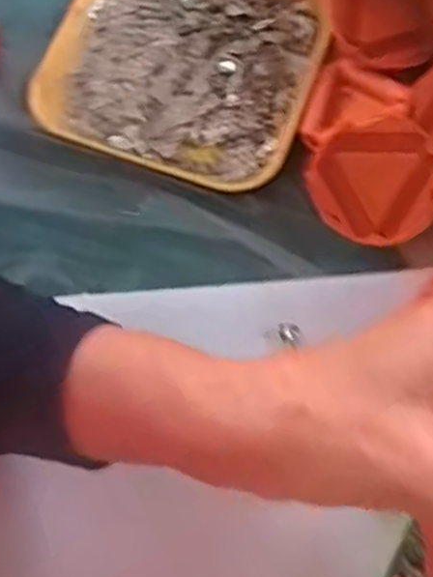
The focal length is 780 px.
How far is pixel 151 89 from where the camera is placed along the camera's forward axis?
1.415 feet

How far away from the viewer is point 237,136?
1.385ft

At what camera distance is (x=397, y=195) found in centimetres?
38.5

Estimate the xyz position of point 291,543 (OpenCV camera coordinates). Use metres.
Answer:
(0.032, 0.106, 0.345)

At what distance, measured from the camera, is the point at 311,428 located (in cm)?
22.9

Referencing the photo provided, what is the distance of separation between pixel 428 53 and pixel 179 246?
0.567 feet

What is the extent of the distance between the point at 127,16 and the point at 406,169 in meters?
0.191

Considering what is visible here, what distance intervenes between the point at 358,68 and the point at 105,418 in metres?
0.249

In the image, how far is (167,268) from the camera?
0.399 metres

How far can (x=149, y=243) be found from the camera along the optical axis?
0.403 m

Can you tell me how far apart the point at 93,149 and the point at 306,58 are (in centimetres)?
13.2

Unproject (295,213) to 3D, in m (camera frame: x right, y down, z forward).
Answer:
(0.041, -0.040, 0.403)

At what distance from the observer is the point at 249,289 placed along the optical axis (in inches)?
15.34

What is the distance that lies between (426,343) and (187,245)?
0.187 metres

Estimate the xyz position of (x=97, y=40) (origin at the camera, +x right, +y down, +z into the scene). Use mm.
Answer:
(-70, -145, 442)

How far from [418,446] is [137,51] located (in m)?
0.299

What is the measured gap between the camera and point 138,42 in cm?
44.0

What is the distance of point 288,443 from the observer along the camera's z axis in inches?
9.04
